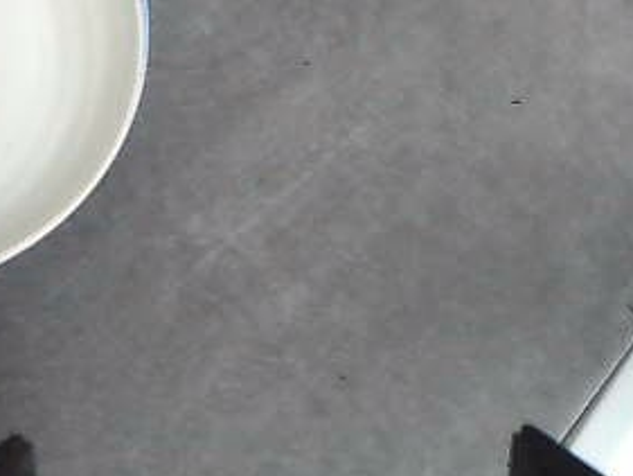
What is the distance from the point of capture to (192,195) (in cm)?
36.7

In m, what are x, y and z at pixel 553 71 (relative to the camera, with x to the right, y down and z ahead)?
(0.109, -0.077, 0.477)

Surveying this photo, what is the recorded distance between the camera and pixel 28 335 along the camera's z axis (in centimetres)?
32.3

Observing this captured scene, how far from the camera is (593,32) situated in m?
0.50

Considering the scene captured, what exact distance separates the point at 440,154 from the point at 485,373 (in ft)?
0.30

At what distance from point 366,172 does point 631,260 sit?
135 mm

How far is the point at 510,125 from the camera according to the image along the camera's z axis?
0.45 m

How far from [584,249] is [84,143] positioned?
237 mm

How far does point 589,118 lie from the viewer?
0.48m

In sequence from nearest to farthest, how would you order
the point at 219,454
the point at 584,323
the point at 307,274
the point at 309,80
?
the point at 219,454 < the point at 307,274 < the point at 309,80 < the point at 584,323

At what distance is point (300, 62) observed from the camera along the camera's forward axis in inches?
16.10

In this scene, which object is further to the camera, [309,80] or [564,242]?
[564,242]

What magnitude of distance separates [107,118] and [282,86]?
109mm

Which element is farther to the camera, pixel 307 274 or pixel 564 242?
pixel 564 242

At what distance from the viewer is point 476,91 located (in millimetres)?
450

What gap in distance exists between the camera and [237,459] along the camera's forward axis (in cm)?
34.3

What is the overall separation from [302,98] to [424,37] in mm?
74

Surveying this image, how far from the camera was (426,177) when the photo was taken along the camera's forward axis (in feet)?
1.38

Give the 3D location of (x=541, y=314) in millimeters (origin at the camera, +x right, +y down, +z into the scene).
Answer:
(92, 31, 425)

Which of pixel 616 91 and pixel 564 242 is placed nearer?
pixel 564 242

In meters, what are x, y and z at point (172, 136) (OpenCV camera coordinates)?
(-0.053, -0.037, 0.371)

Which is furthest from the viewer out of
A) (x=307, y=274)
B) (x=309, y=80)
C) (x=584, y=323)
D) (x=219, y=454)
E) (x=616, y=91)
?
(x=616, y=91)

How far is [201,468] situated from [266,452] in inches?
0.97
